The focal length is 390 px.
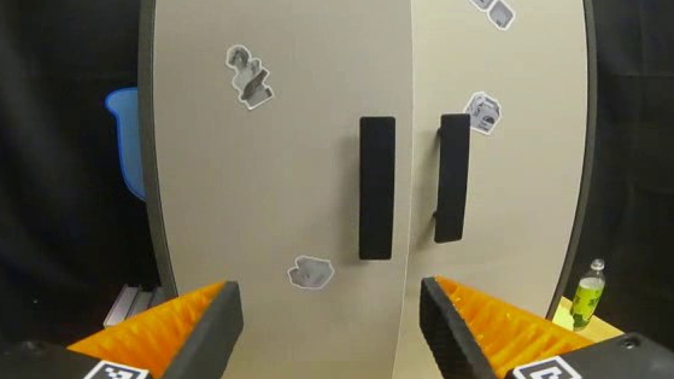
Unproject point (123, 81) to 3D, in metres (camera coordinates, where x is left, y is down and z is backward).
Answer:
(0.503, -0.262, -0.770)

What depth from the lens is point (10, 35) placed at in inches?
23.62

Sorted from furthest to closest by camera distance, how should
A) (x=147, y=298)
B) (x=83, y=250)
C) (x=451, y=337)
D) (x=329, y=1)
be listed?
(x=83, y=250), (x=147, y=298), (x=329, y=1), (x=451, y=337)

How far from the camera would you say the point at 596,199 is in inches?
40.70

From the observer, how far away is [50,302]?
30.65 inches

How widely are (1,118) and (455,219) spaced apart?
95.7 cm

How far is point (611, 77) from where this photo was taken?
917mm

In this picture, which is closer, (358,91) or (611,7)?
(358,91)

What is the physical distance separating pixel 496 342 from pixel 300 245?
0.821ft

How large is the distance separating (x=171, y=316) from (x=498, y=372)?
10.7cm

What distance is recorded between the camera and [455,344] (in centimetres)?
11.3

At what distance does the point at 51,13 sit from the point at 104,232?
0.62m

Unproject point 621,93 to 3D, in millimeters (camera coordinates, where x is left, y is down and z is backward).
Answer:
(-869, -268, -907)

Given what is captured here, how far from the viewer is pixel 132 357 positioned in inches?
3.71

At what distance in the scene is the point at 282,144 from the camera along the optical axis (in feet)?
1.03

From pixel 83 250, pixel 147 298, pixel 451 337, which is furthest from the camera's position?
pixel 83 250

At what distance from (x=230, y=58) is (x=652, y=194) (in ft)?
4.03

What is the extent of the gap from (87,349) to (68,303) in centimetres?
100.1

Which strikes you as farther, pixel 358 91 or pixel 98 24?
pixel 98 24

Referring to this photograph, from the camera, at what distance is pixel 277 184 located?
1.070 ft

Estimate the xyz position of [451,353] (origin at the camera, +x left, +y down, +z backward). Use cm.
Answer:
(-3.7, 6.4, -11.4)

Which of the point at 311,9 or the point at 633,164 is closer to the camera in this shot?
the point at 311,9

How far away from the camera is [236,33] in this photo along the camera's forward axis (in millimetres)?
286
